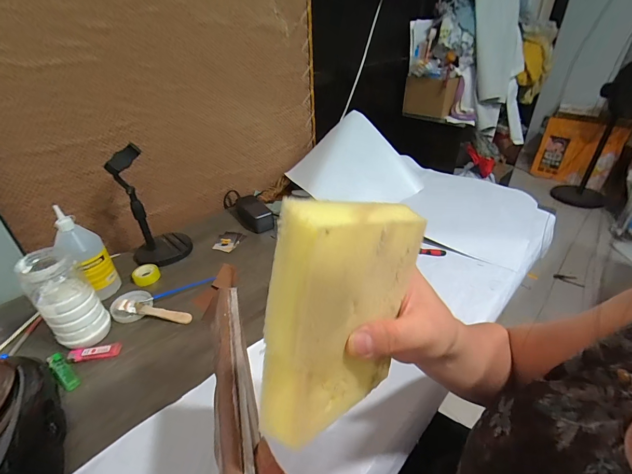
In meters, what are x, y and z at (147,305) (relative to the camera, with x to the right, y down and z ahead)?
(-0.317, 0.128, 0.599)

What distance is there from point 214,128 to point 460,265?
70.2cm

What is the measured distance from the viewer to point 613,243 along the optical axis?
1.85 metres

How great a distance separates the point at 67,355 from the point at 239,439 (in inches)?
19.26

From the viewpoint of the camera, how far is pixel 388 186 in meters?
0.93

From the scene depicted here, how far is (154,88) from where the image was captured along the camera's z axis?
71.9 centimetres

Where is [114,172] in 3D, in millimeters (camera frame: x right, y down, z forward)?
(-379, -122, 601)

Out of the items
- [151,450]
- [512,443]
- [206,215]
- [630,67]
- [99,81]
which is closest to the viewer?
[512,443]

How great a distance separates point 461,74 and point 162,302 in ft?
4.63

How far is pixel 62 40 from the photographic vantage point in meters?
0.58

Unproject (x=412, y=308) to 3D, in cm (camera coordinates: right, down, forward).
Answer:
(6.6, 4.9, 22.0)

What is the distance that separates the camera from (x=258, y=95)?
88.4 cm

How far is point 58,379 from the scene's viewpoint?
0.49 m

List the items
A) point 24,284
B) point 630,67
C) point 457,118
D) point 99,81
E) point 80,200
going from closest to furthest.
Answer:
1. point 24,284
2. point 99,81
3. point 80,200
4. point 457,118
5. point 630,67

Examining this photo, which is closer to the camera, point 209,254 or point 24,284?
point 24,284

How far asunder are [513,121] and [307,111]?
105.1cm

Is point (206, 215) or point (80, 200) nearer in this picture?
point (80, 200)

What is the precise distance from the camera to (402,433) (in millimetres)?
432

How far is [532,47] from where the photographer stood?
4.552ft

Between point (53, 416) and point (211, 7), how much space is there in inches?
31.91

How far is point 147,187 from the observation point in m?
0.79

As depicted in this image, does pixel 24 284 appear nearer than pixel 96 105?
Yes

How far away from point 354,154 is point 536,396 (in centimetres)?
78.2
